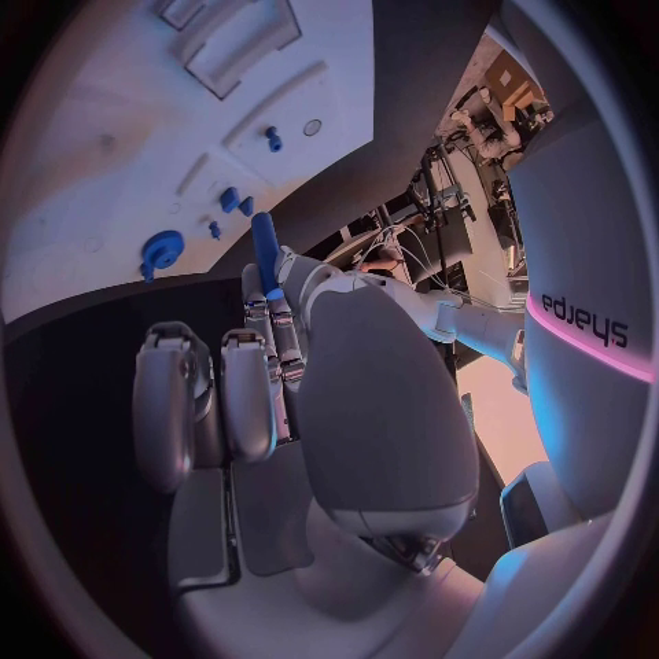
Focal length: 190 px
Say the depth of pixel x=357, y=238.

171.1 cm

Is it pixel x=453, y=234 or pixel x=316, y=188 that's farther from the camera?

pixel x=453, y=234

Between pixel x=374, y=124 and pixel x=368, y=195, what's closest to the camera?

pixel x=374, y=124

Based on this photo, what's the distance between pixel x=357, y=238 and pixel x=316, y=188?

152.3 cm

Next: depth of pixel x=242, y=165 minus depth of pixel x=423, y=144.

-12.8 cm

